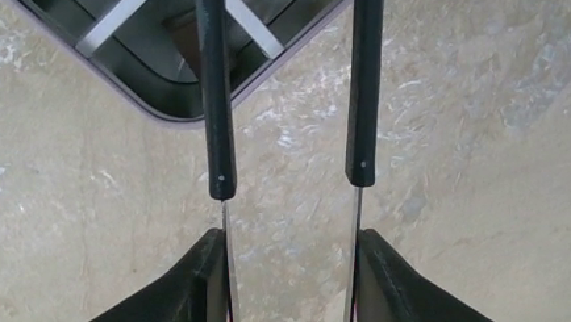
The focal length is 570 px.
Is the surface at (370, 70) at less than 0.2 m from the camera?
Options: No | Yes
Yes
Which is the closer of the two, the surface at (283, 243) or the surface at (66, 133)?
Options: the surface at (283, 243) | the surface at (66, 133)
the surface at (66, 133)
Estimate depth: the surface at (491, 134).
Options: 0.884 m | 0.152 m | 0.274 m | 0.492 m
0.274 m
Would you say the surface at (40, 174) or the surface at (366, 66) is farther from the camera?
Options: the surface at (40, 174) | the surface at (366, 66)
the surface at (40, 174)
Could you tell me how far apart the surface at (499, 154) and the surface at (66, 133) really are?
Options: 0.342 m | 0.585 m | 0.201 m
0.201 m
